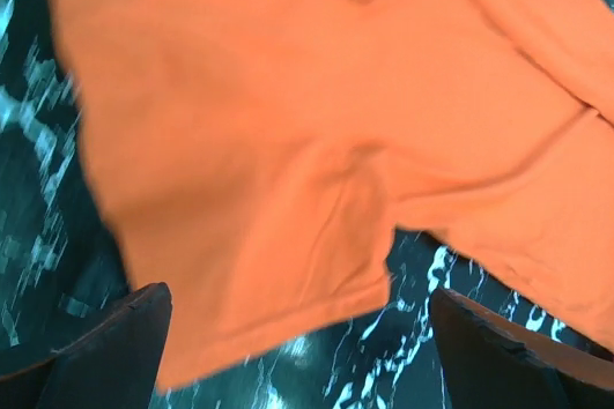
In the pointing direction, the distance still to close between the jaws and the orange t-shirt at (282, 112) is 15 cm.
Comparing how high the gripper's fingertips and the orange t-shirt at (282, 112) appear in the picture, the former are lower.
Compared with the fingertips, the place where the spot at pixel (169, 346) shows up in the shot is lower.
